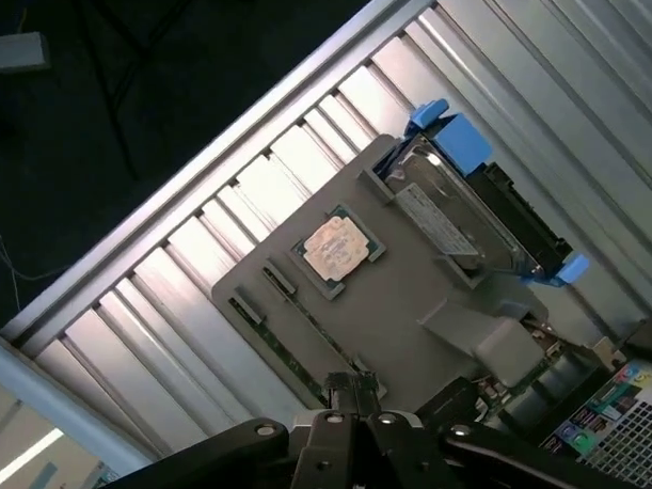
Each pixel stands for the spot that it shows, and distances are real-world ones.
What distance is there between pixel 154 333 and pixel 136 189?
0.913 m

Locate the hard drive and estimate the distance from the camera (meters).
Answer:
(466, 209), 0.229 meters

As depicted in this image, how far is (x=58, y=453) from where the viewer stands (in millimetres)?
326

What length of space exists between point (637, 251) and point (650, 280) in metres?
0.028

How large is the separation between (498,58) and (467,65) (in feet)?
0.095

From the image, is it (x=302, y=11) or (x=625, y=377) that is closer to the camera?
(x=625, y=377)

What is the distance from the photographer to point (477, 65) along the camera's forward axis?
0.373 meters

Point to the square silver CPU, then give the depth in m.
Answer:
(337, 249), 0.345 m

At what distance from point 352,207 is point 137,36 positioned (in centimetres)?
113.1

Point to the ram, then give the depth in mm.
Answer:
(276,281), 337 mm

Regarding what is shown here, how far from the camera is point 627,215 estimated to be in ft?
1.225

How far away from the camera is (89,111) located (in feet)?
3.843

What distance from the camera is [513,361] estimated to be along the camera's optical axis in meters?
0.222

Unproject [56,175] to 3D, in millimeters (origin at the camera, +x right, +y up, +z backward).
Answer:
(-758, 193, -1170)

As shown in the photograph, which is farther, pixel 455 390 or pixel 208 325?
pixel 208 325

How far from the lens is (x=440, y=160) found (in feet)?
0.714

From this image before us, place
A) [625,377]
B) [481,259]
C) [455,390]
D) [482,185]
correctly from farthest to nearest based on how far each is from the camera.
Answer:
[625,377] > [455,390] > [481,259] > [482,185]

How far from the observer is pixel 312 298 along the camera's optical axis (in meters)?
0.356

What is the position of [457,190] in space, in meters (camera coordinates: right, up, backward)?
(0.069, 0.028, -0.221)

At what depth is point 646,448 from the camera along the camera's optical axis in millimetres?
279
